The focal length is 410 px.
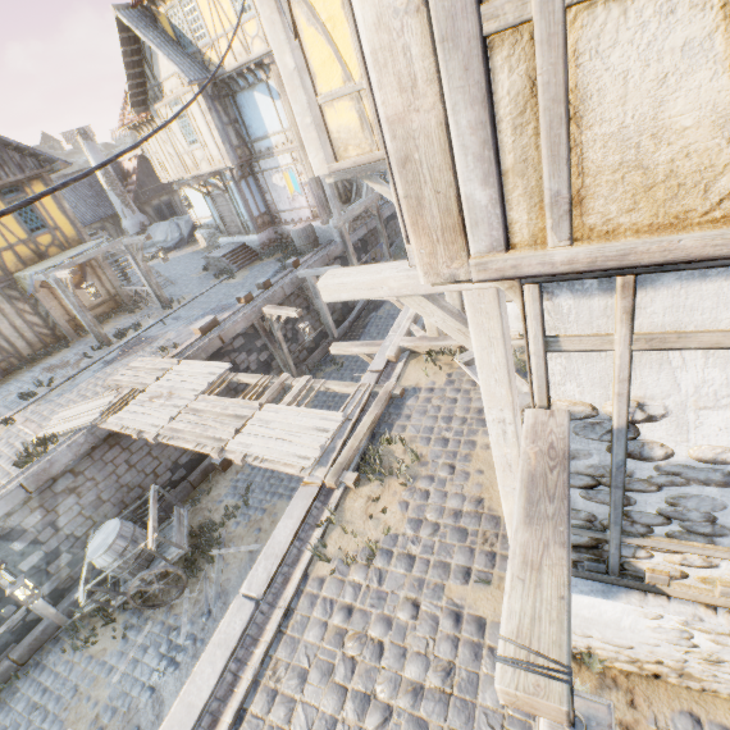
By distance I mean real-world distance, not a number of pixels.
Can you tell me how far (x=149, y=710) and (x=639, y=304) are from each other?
10.5 meters

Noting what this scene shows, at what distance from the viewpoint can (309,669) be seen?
15.2ft

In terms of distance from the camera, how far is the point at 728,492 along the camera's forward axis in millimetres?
2570

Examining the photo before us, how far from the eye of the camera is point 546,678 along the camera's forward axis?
1556 millimetres

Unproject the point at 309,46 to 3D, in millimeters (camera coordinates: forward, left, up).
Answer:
(5702, 801, 4571)

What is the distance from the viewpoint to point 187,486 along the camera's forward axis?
12.2 meters

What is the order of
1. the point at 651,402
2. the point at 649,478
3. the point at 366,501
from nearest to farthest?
1. the point at 651,402
2. the point at 649,478
3. the point at 366,501

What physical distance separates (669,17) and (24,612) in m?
13.8

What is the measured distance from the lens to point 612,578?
3.45 m

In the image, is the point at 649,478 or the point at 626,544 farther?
the point at 626,544

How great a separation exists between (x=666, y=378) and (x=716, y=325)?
14.9 inches

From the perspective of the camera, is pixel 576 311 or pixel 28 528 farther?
pixel 28 528

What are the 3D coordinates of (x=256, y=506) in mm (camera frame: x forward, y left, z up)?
(11201, 2909, -3788)

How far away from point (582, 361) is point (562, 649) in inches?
56.8

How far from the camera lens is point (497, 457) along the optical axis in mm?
3962

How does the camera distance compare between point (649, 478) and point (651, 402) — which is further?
point (649, 478)

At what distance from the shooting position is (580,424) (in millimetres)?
2662

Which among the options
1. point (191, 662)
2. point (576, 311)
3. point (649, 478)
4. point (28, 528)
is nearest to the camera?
point (576, 311)

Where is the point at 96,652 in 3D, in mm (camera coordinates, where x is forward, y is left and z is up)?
(9186, 5815, -6216)

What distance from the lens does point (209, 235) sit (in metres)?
23.9

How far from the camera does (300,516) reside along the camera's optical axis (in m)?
6.13

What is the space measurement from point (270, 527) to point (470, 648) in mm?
7185

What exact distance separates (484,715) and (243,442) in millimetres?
5381
